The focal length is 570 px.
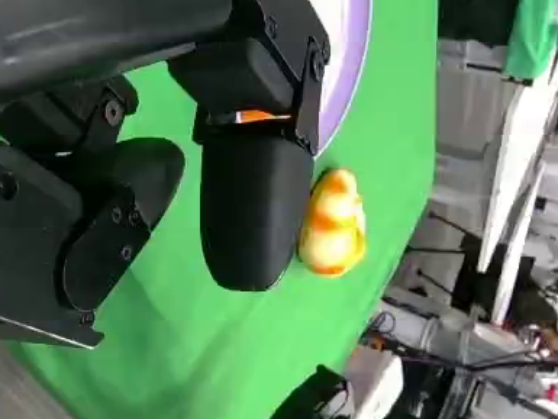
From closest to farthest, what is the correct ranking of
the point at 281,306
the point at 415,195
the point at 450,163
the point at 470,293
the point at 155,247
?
the point at 155,247 → the point at 281,306 → the point at 415,195 → the point at 450,163 → the point at 470,293

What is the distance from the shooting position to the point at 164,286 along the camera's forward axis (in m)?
0.387

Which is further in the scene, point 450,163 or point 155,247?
point 450,163

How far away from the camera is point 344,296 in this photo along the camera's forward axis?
0.740m

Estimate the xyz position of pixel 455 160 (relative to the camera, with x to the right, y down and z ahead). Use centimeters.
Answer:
(51.3, -14.6, 169.6)

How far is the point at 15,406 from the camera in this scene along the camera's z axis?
48.85 inches

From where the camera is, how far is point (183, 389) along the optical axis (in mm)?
449

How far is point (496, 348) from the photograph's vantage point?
11.975 feet

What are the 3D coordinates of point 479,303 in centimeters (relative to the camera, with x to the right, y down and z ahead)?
(145.0, 68.5, 428.3)

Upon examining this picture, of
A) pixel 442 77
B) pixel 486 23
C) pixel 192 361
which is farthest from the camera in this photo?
pixel 442 77

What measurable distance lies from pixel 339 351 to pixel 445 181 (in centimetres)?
116.6

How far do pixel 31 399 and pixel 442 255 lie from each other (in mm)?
3858

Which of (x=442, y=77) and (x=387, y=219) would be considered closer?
(x=387, y=219)

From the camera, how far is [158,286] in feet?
1.248

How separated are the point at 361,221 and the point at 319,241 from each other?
66 mm

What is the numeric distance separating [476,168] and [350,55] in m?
1.298

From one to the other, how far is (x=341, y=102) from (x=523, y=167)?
1.747m

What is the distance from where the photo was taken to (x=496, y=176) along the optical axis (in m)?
1.629

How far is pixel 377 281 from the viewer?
859 millimetres

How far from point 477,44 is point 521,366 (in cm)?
260.4

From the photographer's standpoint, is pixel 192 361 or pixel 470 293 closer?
pixel 192 361

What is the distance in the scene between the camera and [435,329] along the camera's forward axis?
3707mm

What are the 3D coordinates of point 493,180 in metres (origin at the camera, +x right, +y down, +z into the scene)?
(0.623, -0.086, 1.702)
